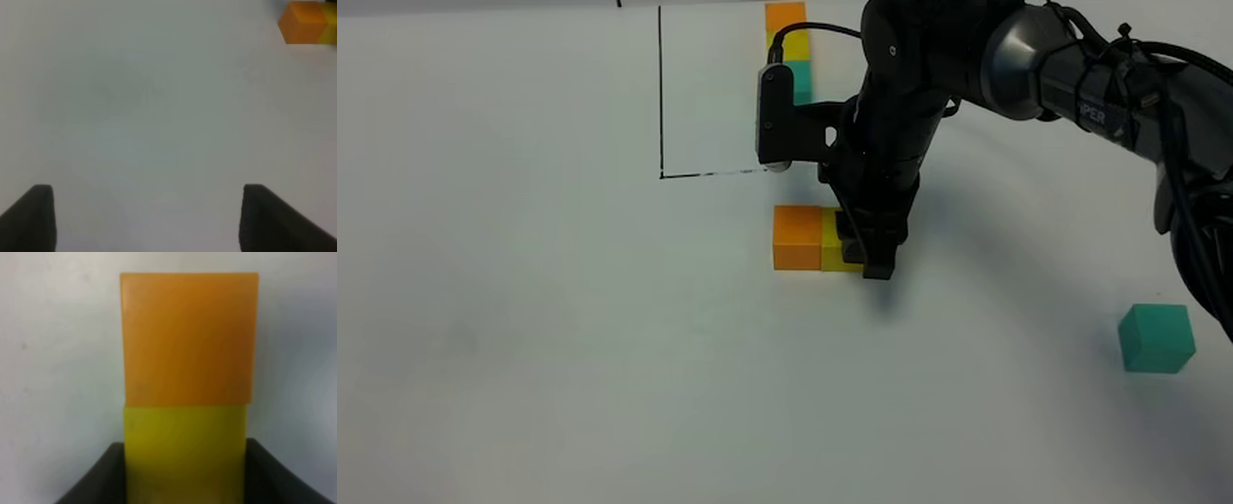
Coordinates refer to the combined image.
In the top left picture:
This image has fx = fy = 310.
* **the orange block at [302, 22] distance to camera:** 0.375 metres
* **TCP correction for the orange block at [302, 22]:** 0.199 metres right, 0.013 metres up
